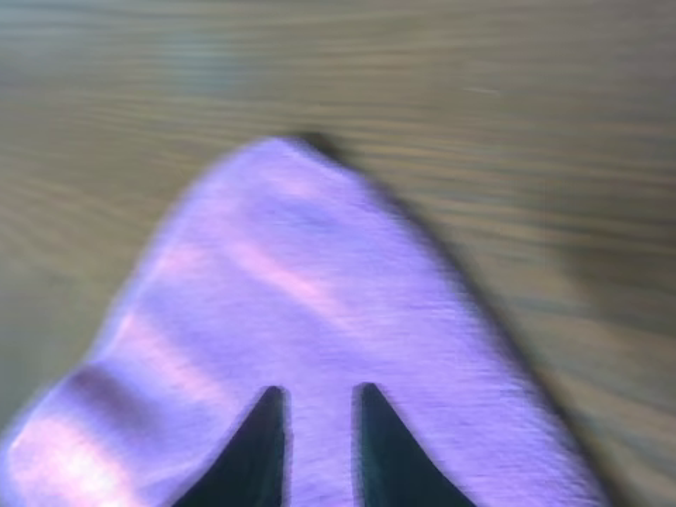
The range from the camera to the spot at pixel <344, 210> is 217 mm.
Looking through the camera, the spot at pixel <159, 109> is about 292 mm away.
From the viewpoint of this photo, the spot at pixel <290, 100> is 247 mm away.
The camera sees the spot at pixel <197, 362> at a depth of 241 mm.
The real-world distance between the spot at pixel <583, 414> and the spot at pixel <0, 231> is approximately 412 mm.
